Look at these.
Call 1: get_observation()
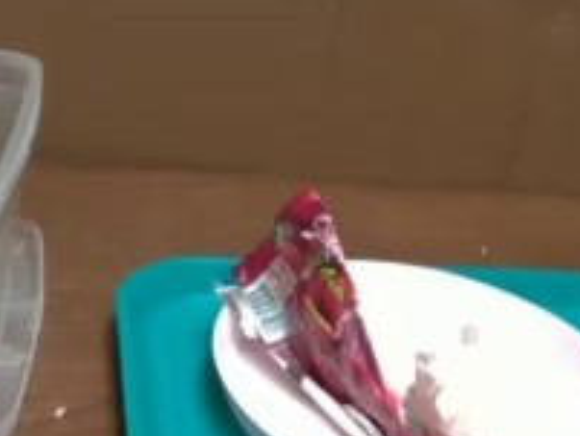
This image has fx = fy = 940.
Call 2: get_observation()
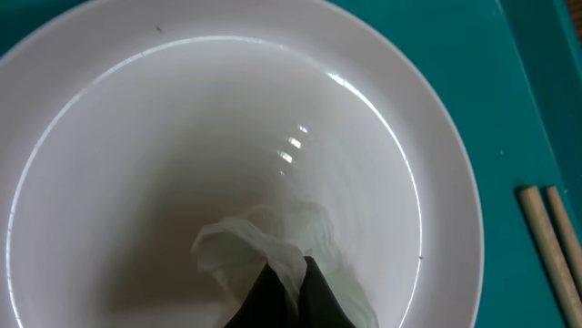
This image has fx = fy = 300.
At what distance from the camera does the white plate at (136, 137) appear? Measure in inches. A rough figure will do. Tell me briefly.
About 4 inches from the camera.
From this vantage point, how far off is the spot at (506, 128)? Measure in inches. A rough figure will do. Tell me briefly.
Depth: 6 inches.
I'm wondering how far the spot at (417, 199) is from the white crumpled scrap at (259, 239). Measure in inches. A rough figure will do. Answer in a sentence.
I'd say 3 inches.
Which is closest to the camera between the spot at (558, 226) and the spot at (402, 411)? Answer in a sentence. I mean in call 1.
It looks like the spot at (402, 411) is nearer.
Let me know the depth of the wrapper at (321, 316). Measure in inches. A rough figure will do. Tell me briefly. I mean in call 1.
Close to 16 inches.
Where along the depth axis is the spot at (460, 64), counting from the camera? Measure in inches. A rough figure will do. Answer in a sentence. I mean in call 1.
It's about 25 inches away.
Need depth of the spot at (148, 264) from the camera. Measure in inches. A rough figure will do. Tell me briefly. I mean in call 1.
About 18 inches from the camera.
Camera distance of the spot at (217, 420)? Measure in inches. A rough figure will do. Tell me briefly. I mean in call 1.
15 inches, roughly.
